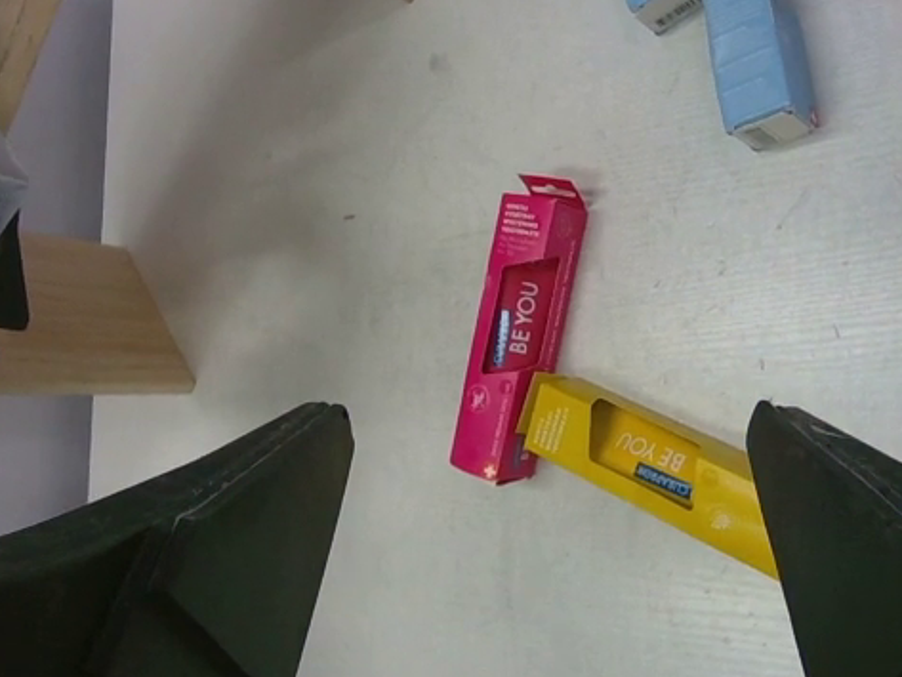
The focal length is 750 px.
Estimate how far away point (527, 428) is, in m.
0.41
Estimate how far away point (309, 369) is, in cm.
56.6
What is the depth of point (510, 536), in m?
0.44
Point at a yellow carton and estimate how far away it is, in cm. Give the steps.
Position in the image: (637, 454)
Endpoints: (640, 506), (682, 425)
Size in the image = sqrt((682 - 640)^2 + (506 - 425)^2) = 91 px
Physical size ≈ 4.5 cm
Distance = focal length * physical size / size in the image = 750 * 4.5 / 91 = 37.1 cm
